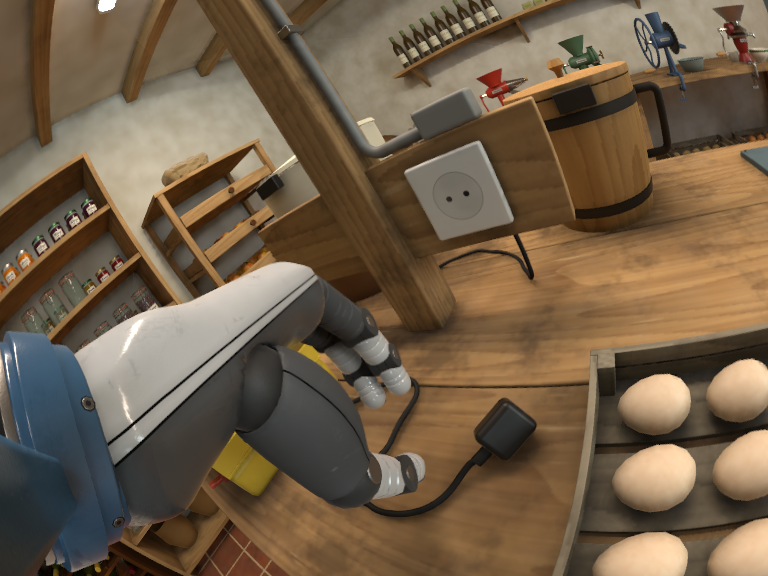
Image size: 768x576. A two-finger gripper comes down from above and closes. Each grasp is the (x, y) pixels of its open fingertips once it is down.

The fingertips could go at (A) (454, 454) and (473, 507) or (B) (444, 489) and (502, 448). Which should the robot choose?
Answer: A

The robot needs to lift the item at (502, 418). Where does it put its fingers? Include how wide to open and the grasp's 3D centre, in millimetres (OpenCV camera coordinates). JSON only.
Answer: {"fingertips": [[456, 448], [492, 493]], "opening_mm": 56, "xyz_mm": [70, 142, 216]}

